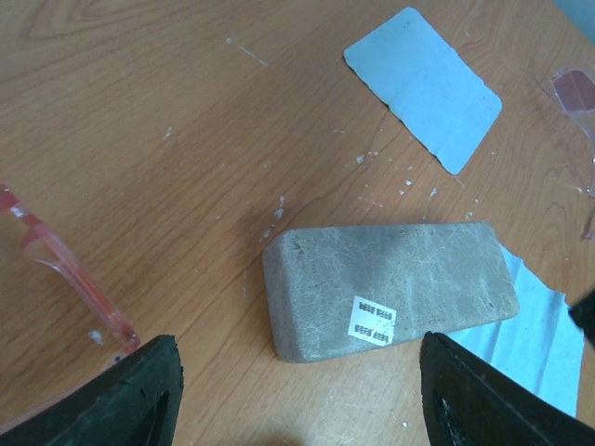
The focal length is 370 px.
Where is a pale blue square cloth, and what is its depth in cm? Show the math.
Location: (403, 59)
Edges: (375, 30), (480, 141)
Span in the image = √((480 − 375)² + (141 − 30)²) = 153 px
Physical span ≈ 14.0 cm
Distance from the camera = focal length × physical span ÷ span in the image = 370 × 14.0 ÷ 153 = 33.9 cm
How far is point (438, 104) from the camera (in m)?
0.33
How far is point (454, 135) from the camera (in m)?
0.32
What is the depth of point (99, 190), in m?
0.19
